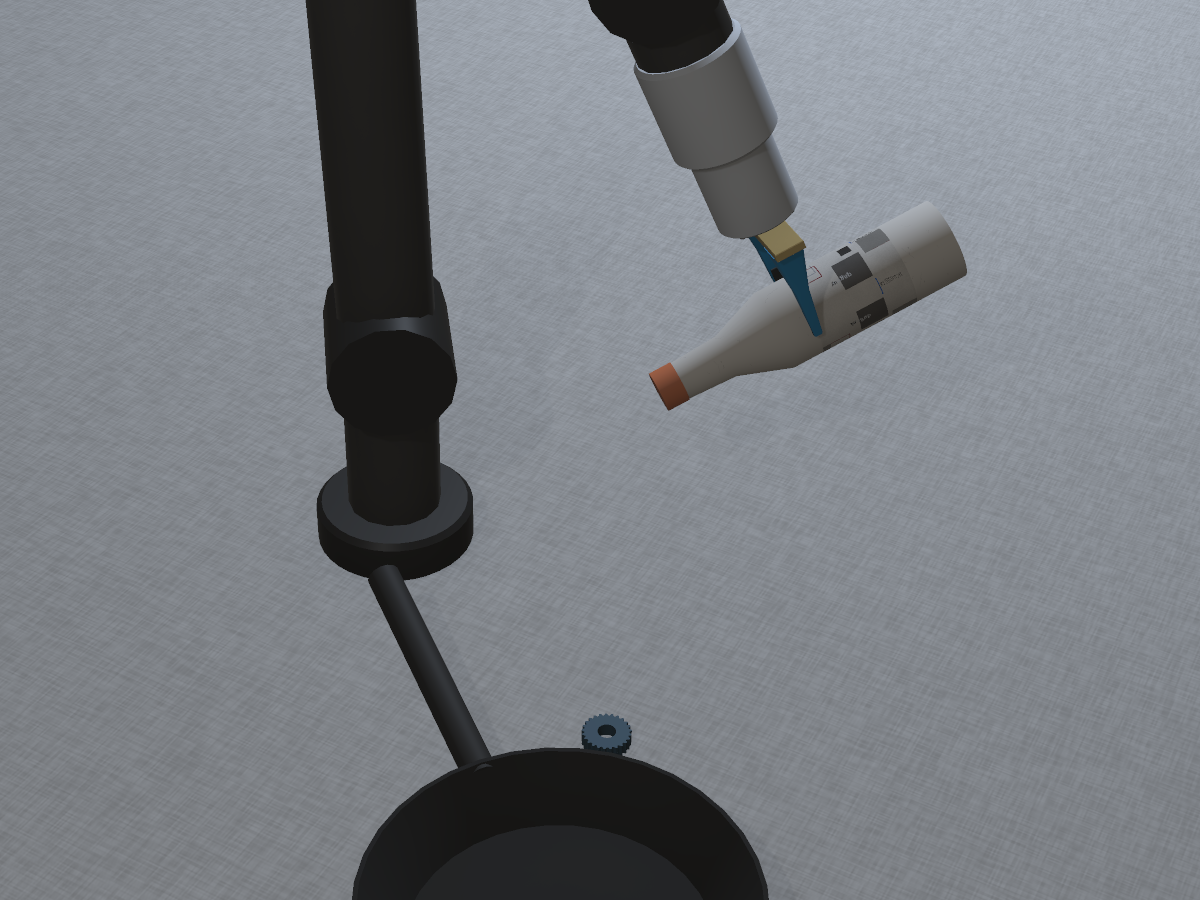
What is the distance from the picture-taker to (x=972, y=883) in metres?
1.191

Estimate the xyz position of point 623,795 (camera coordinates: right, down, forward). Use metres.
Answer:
(0.015, 0.214, 1.206)

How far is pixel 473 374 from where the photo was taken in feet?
5.299

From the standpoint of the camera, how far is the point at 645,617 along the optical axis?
54.28 inches

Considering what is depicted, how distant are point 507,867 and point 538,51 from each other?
1157mm

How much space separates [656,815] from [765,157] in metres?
0.434

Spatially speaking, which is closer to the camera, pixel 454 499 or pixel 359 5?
pixel 359 5

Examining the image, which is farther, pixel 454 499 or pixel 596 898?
pixel 454 499

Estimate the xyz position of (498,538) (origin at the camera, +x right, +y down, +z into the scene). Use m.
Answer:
(-0.075, 0.066, 1.444)

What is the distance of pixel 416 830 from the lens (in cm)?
117.2

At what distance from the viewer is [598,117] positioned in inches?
78.51

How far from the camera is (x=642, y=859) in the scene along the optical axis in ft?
3.916

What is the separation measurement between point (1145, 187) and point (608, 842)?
1016 millimetres

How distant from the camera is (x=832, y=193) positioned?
188.1 cm

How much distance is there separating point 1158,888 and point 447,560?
21.10 inches

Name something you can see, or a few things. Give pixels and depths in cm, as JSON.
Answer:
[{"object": "gear", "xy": [607, 728], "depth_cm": 128.1}]

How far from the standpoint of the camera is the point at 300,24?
2.151 m

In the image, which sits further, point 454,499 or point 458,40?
point 458,40
